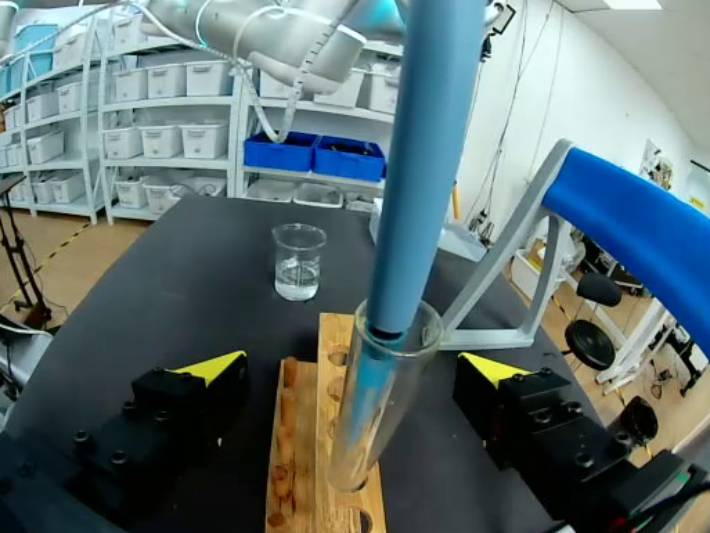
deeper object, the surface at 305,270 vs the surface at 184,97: surface at 184,97
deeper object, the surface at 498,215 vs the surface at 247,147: surface at 498,215
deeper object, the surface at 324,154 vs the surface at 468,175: surface at 468,175
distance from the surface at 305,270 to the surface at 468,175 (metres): 2.3
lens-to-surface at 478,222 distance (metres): 2.5
